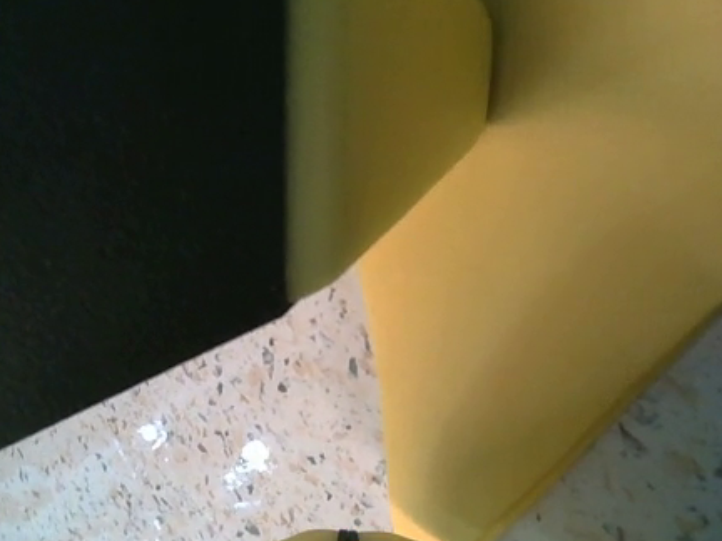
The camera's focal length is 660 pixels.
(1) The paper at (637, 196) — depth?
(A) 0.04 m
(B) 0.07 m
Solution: (B) 0.07 m
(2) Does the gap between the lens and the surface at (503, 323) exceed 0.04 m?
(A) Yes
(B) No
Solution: (A) Yes
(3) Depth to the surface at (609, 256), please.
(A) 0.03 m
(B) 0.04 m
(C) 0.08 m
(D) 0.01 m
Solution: (C) 0.08 m
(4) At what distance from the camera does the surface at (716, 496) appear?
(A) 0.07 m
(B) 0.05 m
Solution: (A) 0.07 m
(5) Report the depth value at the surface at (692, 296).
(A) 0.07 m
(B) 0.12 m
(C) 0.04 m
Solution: (A) 0.07 m
